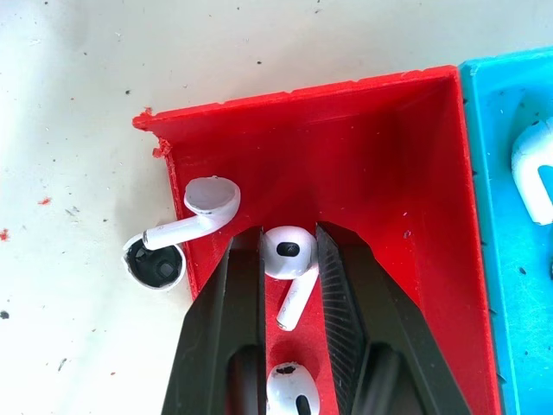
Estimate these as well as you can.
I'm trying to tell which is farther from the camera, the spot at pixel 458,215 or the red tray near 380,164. The red tray near 380,164.
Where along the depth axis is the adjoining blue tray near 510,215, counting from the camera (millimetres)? Around 113 millimetres.
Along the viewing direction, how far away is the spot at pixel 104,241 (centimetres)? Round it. Around 11 centimetres.
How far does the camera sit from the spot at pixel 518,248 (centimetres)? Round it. Around 11 centimetres.
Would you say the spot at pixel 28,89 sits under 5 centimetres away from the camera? No.
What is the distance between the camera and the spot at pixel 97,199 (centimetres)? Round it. Around 11 centimetres.
